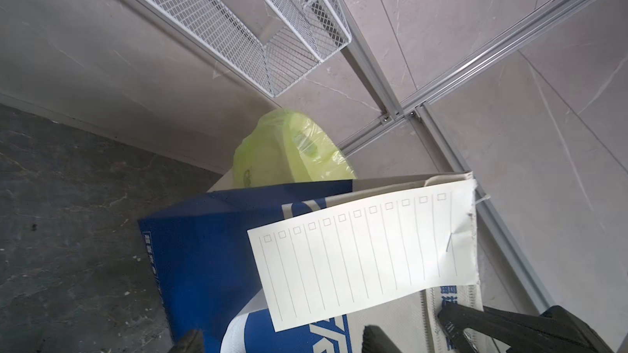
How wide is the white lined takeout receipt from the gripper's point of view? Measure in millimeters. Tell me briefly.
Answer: Roughly 65 millimeters.
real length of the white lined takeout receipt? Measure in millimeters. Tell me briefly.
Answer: 139 millimeters, roughly.
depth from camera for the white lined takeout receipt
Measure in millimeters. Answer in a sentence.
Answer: It's roughly 165 millimeters from the lens.
